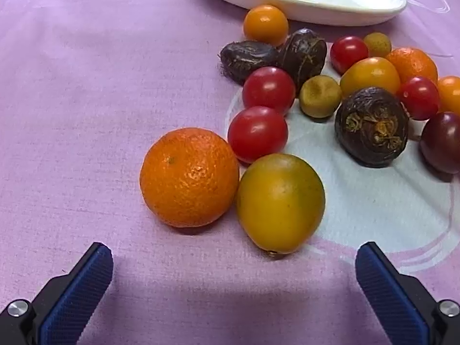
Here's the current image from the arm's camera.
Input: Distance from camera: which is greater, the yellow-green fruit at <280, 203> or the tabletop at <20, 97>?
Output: Farther: the tabletop
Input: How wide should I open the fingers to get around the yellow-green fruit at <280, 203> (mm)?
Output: I'd put it at 38 mm.
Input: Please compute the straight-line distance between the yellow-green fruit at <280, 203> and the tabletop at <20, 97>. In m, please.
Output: It comes to 0.207 m.
